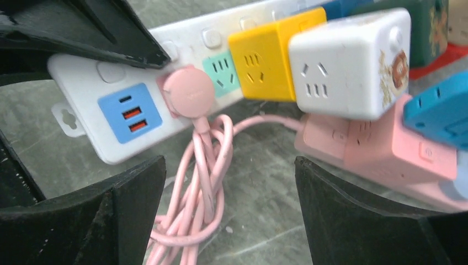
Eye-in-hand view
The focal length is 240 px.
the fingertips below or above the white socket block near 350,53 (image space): below
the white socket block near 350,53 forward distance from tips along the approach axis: 3.8 cm
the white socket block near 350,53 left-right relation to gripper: right
